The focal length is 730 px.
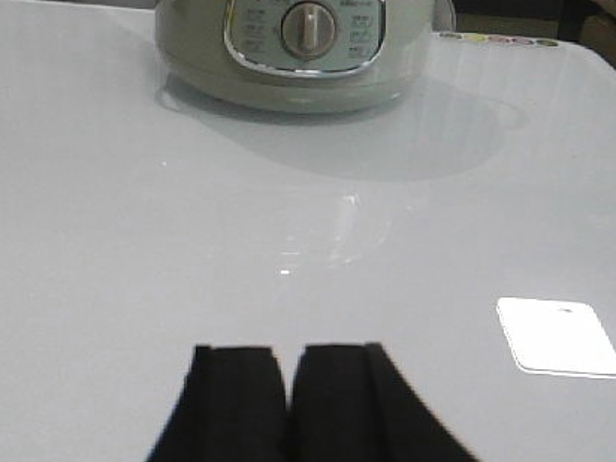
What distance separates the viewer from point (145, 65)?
0.699 metres

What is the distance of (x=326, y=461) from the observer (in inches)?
3.67

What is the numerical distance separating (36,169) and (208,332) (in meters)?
0.213

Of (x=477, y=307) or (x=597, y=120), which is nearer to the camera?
(x=477, y=307)

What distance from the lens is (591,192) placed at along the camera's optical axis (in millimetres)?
562

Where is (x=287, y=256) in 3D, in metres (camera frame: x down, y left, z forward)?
(0.015, 0.012, 0.443)

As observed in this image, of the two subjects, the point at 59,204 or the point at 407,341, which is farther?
the point at 59,204

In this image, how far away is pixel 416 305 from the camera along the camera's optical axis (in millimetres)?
414

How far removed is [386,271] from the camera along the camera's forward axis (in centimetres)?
44.0

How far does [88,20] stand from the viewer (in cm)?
80.0

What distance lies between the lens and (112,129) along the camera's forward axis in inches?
22.49

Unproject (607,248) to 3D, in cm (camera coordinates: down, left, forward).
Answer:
(1.1, -19.6, 49.4)

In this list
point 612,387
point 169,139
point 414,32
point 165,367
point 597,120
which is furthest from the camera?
point 597,120

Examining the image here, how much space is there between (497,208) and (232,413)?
17.70 inches

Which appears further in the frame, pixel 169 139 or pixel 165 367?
pixel 169 139

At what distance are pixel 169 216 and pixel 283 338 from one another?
0.136 metres

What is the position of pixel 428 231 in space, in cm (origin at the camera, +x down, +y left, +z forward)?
(0.0, -7.9, 48.7)

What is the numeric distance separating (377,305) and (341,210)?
0.344 feet

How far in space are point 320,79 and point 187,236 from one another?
0.193 m

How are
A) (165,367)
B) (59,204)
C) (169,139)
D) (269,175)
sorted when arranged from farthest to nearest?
(169,139)
(269,175)
(59,204)
(165,367)

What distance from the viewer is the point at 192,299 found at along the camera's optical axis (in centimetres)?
39.8

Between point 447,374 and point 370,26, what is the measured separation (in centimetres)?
29.9

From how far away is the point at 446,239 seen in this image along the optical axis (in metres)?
0.480
